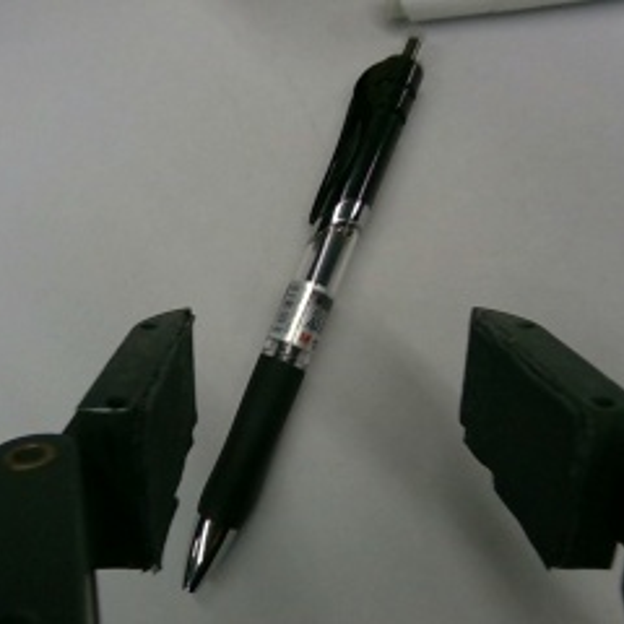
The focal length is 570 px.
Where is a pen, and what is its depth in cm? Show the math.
Position in the image: (386, 87)
Edges: (190, 588), (399, 55)
Apparent size = sqrt((399 - 190)^2 + (588 - 55)^2) = 573 px
True size: about 14.1 cm
Distance = focal length * true size / apparent size = 570 * 14.1 / 573 = 14.0 cm
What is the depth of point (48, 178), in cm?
16.3
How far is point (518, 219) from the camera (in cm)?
13.8
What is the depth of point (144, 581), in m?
0.13
